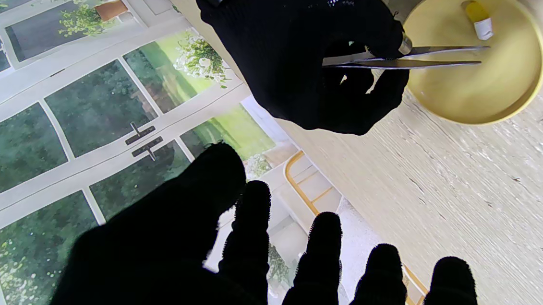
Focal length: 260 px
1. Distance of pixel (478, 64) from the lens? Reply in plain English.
It's about 6.8 in away.
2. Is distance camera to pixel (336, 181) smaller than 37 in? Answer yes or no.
Yes
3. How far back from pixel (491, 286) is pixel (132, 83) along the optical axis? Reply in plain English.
About 18.0 in.
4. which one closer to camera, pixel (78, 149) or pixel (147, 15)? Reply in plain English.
Pixel (78, 149) is the nearer one.
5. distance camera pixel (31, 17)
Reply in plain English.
Maybe 29.7 in.
